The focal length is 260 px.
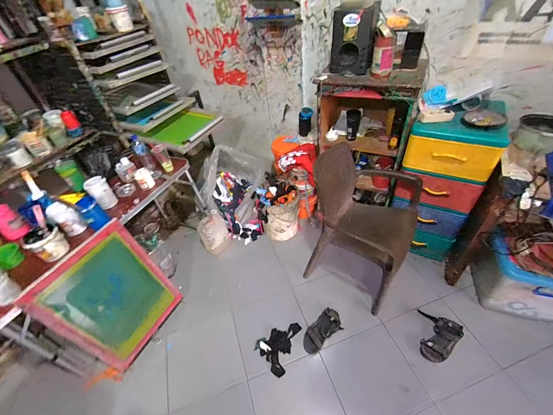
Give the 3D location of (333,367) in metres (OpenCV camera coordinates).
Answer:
(0.295, 0.822, 1.351)

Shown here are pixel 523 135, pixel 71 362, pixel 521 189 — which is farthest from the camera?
pixel 71 362

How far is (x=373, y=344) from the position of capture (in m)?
1.384

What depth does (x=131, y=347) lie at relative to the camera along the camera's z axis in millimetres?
1392

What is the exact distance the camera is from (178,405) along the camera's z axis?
1273 millimetres

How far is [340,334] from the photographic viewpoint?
1423 mm

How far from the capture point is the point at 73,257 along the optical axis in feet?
3.747

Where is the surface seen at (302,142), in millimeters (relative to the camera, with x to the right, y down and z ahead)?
(190, -471, 1901)

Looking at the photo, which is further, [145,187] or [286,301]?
[286,301]

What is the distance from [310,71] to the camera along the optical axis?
5.698 feet

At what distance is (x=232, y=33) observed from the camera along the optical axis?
72.55 inches

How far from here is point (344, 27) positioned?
49.50 inches

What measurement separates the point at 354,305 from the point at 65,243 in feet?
5.239

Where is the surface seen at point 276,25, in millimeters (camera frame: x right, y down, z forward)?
(1, -1112, 1606)

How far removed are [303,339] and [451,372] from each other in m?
0.726

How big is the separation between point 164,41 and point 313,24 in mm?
1244

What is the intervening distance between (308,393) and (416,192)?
1.205 meters

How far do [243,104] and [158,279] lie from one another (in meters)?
1.511

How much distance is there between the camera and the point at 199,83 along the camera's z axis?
88.83 inches

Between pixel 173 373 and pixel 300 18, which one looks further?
pixel 300 18

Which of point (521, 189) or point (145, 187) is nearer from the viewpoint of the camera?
point (521, 189)

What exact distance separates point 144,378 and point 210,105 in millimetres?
2064

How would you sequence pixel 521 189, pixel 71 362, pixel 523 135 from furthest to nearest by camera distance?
pixel 71 362
pixel 523 135
pixel 521 189
